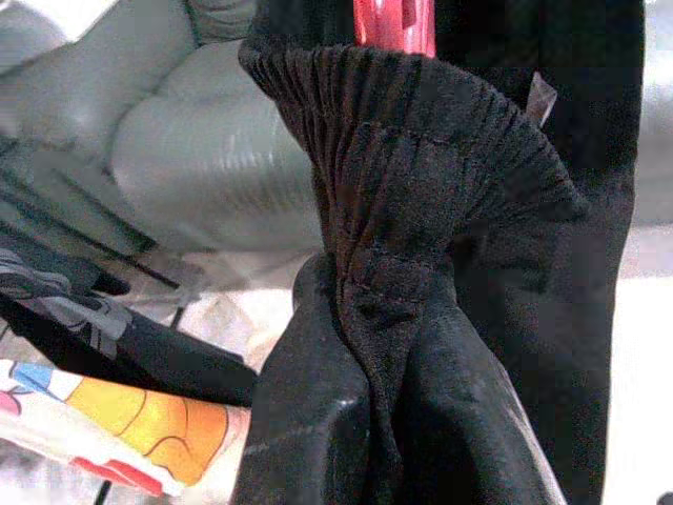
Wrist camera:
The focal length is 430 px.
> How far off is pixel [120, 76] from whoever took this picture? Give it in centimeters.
The camera sees pixel [120, 76] at a depth of 89.7 centimeters.
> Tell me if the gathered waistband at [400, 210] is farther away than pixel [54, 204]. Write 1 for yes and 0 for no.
0
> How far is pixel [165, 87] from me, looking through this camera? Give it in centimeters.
Pixel [165, 87] lies at roughly 95.8 centimeters from the camera.
